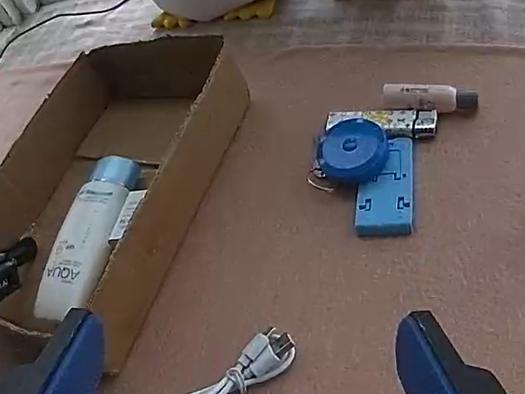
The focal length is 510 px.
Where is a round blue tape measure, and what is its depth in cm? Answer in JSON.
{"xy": [353, 148], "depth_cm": 34.2}
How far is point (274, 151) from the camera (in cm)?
39.0
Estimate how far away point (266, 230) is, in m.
0.346
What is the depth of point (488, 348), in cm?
24.6
